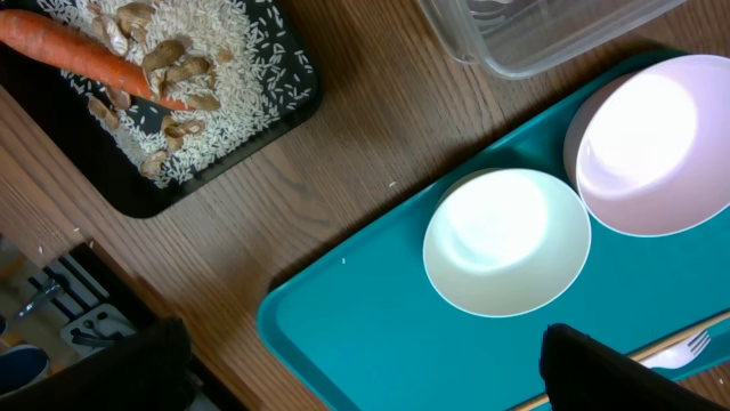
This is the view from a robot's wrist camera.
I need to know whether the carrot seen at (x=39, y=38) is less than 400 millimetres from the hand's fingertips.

Yes

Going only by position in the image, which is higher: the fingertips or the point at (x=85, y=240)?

The point at (x=85, y=240)

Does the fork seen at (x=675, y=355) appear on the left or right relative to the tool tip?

right

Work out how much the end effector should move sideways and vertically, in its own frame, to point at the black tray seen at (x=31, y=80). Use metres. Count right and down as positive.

-0.249, -0.037

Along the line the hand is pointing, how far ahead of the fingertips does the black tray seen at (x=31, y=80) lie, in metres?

0.215

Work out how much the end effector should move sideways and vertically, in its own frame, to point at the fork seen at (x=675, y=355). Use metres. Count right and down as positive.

0.295, 0.209

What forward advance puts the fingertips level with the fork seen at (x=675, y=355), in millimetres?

181

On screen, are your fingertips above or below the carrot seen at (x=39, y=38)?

Below

